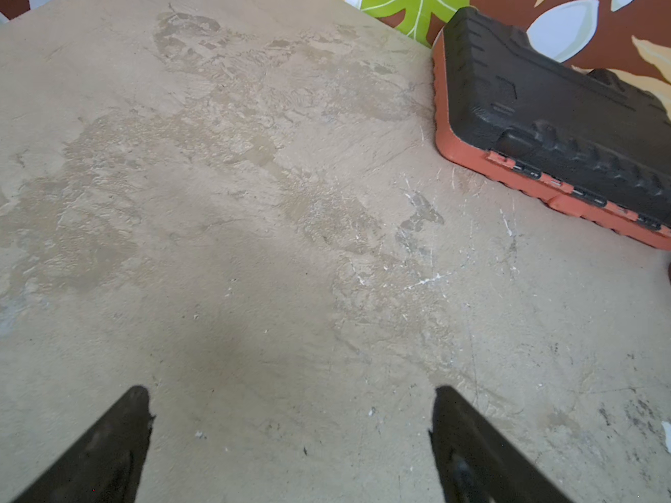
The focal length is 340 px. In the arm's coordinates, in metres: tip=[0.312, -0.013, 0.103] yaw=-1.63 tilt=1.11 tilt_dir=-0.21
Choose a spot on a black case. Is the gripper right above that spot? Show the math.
Black case: pixel (577, 126)
Going straight down, the gripper lands at: (234, 440)
Gap right in the picture ≈ 0.277 m
Gap up in the picture ≈ 0.221 m
Picture right, in the arm's axes = (cos(yaw), sin(yaw)) = (cos(-1.63), sin(-1.63)) = (-0.059, -0.998)
Picture up, in the arm's axes = (-sin(yaw), cos(yaw)) = (0.998, -0.059)
Move = gap right · picture right + gap up · picture up = 0.277 · (-0.059, -0.998) + 0.221 · (0.998, -0.059) = (0.204, -0.289) m
New position = tip + move = (0.312, -0.013) + (0.204, -0.289) = (0.516, -0.302) m
Distance to move = √(0.204² + (-0.289)²) = 0.354 m
Lined up (within 0.02 m)? 0.354 ≥ 0.02, so no
